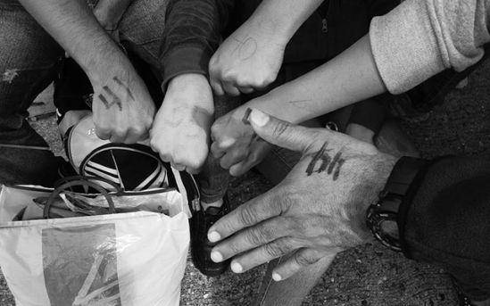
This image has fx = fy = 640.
**190 cm — is the sleeve cuff seen at (x=185, y=62) closer than that to the camera? Write 1 for yes and 0 for no.**
1

**does the sneaker exceed 230 cm in distance from the camera
Write 1 for yes and 0 for no.**
0

**Please identify which of point (x=330, y=161) and point (x=12, y=176) is nearest the camera.**
It looks like point (x=330, y=161) is nearer.

**distance from camera to point (x=379, y=83) (cm)?**
Maybe 86.0 cm.

**Estimate depth: point (x=118, y=124). Measure in cm.**
Somewhere near 89.5 cm.

**What is the direct line distance between the sneaker seen at (x=203, y=240) and the sleeve cuff seen at (x=185, y=62) (cm)?**
About 30.8 cm apart.

**How distant is point (x=118, y=124) from point (x=379, y=83) (cm)?**
I'd say 36.2 cm.

